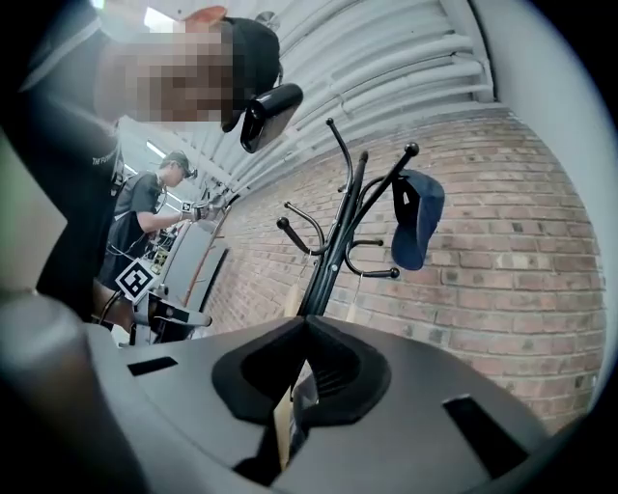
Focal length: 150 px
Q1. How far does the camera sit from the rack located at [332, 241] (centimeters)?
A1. Looks like 29.9 cm.

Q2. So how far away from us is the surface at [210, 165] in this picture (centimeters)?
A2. Approximately 244.4 cm.

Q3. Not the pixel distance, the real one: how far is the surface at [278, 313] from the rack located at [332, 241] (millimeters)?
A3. Looks like 590 mm.

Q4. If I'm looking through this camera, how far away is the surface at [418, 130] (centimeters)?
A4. About 64.8 cm.

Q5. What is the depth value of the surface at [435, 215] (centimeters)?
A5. Looks like 26.1 cm.

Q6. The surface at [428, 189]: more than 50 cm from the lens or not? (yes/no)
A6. no

